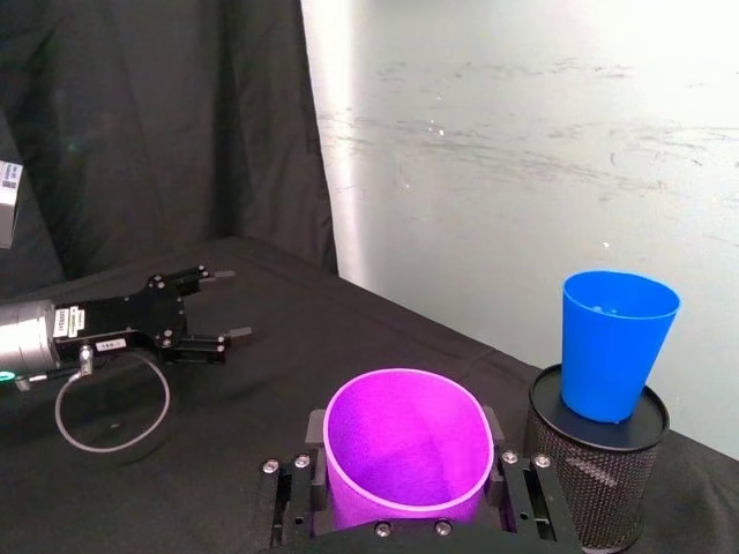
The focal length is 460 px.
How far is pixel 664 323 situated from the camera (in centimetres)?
24.5

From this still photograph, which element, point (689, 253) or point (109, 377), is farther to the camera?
point (689, 253)

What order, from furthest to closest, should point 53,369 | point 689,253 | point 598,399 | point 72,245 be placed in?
point 72,245 → point 689,253 → point 53,369 → point 598,399

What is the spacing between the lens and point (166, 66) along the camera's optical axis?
0.752m

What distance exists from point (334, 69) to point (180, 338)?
0.783 m

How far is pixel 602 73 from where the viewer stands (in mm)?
613

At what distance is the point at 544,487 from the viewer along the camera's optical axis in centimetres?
12.8

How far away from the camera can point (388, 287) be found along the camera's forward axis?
1.105m

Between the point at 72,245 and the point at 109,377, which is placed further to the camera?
the point at 72,245

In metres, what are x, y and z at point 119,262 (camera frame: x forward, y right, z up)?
(0.818, -0.451, 0.027)

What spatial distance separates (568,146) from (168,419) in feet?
2.106

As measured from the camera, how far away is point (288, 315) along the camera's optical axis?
2.015 ft

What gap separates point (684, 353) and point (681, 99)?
0.352m

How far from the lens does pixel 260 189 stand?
958 millimetres

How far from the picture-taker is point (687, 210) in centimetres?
59.2

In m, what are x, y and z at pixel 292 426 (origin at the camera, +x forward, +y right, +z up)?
(0.425, -0.071, -0.139)

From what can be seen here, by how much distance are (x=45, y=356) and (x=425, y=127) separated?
0.712 m

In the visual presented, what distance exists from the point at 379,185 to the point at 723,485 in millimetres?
791

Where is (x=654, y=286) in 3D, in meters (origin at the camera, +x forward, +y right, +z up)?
(0.281, 0.178, -0.006)

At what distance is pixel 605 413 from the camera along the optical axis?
280 millimetres

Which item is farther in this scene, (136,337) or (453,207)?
(453,207)

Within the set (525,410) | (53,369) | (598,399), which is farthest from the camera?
(525,410)

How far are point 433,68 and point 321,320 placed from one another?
0.505 meters
